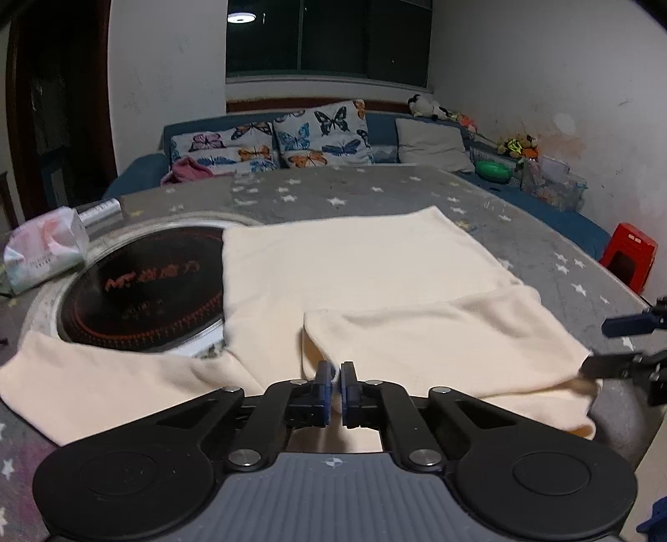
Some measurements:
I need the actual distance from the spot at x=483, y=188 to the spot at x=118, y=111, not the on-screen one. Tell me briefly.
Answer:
Approximately 7.6 feet.
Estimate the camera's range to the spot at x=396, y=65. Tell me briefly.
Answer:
Close to 7.7 feet.
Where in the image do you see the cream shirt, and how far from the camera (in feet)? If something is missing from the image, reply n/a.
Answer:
x=358, y=267, 0.9 feet
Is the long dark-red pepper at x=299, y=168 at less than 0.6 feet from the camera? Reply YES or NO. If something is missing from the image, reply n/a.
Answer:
n/a
